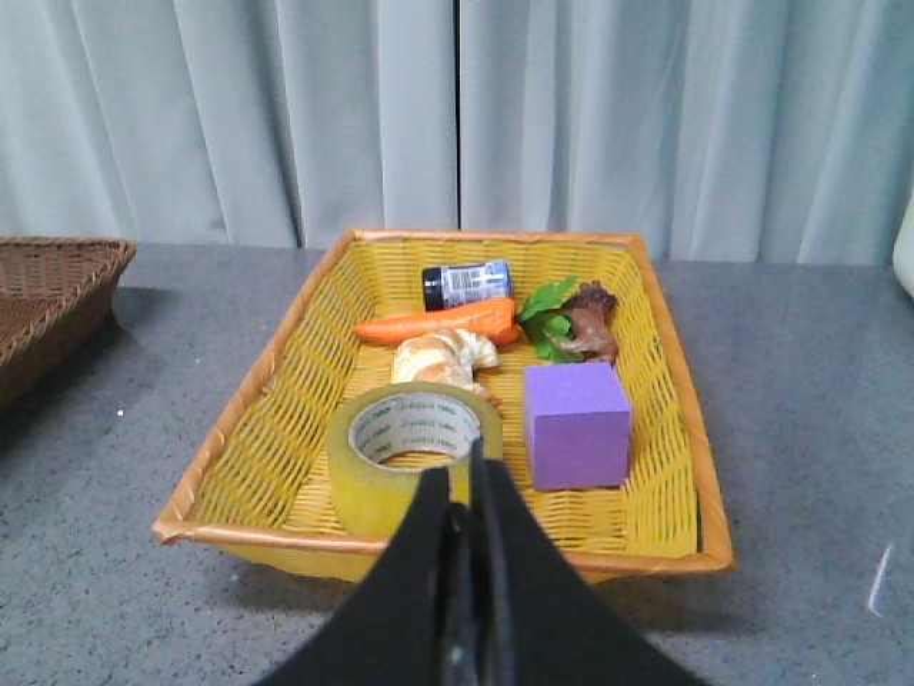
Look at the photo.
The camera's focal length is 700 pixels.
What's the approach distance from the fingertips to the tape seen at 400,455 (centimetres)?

33.2 cm.

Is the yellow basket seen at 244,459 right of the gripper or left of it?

Left.

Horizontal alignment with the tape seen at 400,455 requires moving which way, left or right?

Left.

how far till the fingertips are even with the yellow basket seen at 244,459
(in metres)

0.279 m.

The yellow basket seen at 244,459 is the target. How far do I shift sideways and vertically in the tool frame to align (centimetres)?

Left by 13.3 cm / down by 15.8 cm.

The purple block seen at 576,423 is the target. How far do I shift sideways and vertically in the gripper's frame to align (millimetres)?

Right by 71 mm / down by 137 mm.

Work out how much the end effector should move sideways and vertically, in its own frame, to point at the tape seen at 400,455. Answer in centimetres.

Left by 4.2 cm / down by 18.6 cm.

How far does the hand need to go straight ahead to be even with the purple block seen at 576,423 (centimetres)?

28.7 cm.

